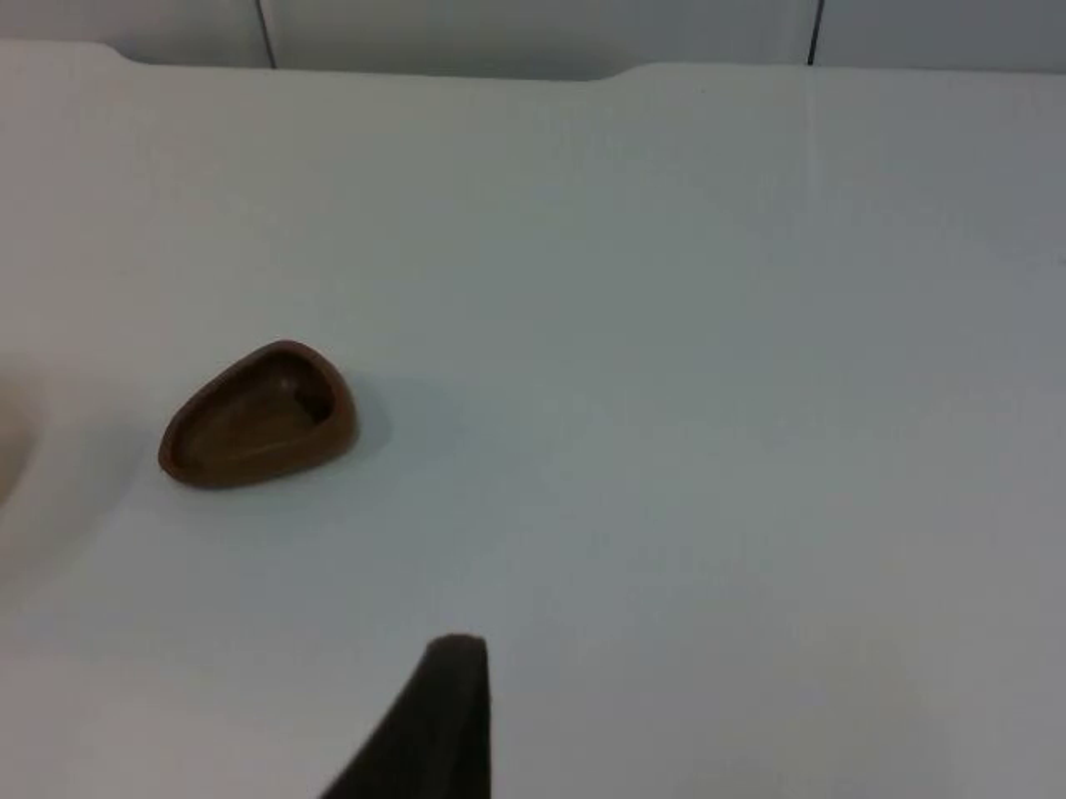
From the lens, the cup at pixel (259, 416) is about 51.5 centimeters away.
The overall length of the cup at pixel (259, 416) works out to 9.5 centimeters.
